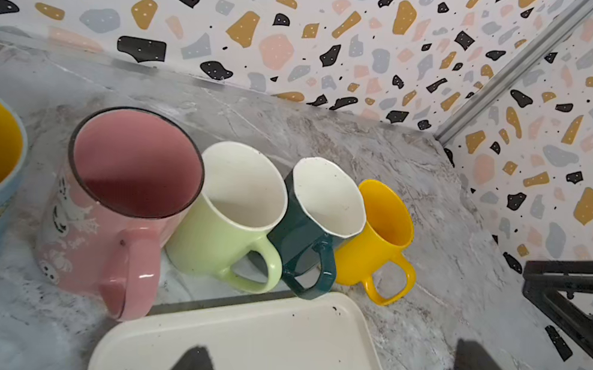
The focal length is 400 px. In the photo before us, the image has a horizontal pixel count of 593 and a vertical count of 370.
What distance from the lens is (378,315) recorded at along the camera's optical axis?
495 mm

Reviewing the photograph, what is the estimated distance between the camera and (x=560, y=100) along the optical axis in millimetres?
731

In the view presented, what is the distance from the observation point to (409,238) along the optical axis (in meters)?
0.44

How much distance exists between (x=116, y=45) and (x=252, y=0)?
17.4 centimetres

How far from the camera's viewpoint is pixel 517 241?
2.604 ft

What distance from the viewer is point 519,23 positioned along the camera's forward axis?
691 millimetres

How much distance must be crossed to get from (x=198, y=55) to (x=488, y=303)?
558 millimetres

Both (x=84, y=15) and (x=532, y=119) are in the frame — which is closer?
(x=84, y=15)

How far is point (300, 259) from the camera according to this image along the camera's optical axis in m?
0.39

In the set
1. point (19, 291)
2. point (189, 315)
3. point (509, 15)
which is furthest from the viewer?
point (509, 15)

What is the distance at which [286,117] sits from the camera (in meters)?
0.61

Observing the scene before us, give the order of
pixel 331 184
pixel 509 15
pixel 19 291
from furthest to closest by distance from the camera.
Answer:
pixel 509 15, pixel 331 184, pixel 19 291

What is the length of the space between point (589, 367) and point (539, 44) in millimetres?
563

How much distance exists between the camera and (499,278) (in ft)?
2.28

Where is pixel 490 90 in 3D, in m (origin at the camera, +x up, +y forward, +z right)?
(0.191, 0.819, 0.422)

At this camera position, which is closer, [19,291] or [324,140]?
[19,291]

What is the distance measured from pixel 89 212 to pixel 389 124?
2.133ft

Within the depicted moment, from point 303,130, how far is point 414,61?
0.25 meters

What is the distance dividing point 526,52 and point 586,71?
0.371 feet

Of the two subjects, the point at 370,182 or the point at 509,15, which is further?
the point at 509,15

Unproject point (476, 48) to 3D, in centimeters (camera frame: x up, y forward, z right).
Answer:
(24.2, 71.5, 34.4)

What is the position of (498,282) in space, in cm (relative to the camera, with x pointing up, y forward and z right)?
(-15.5, 68.4, 35.1)

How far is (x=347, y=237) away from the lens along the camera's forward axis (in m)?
0.36
